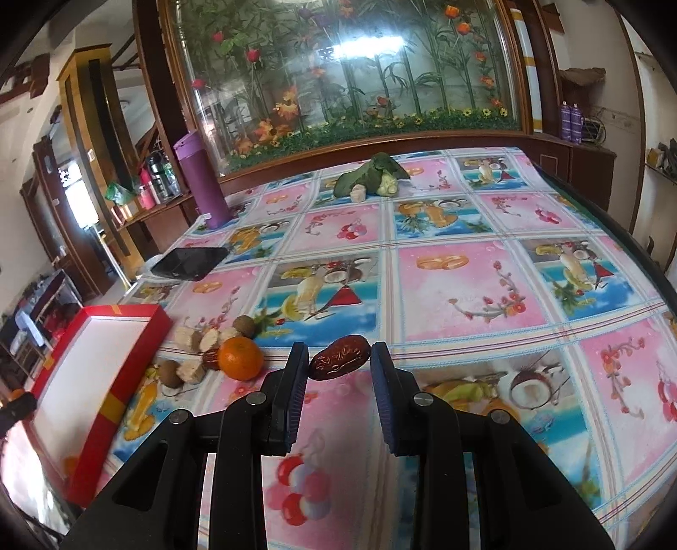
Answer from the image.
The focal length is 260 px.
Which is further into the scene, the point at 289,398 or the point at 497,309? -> the point at 497,309
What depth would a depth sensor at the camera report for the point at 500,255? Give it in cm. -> 23.3 centimetres
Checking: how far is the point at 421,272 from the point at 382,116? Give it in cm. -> 119.7 centimetres
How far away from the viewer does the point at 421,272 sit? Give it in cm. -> 24.3 centimetres
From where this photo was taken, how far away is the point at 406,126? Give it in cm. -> 108.2 centimetres
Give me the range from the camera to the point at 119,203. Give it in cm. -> 137.4 centimetres
